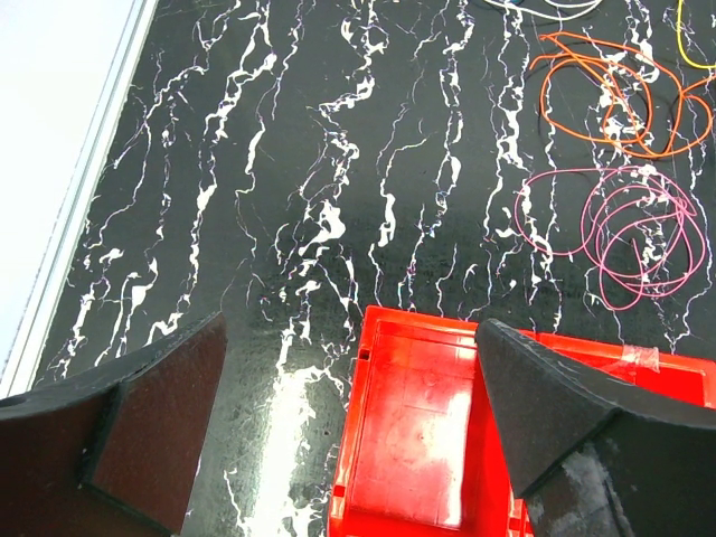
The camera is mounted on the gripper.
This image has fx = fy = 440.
By how much does the camera's distance to the point at [123, 93] exceed its distance to the point at [394, 457]? Measure in cm. Roughly is fine.
10 cm
camera to the point at [330, 68] distance pls
Measure in cm. Roughly is fine.
45 cm
What's the z-distance of the point at [337, 366] from the camera? Measure in cm. Roughly is fine.
38 cm
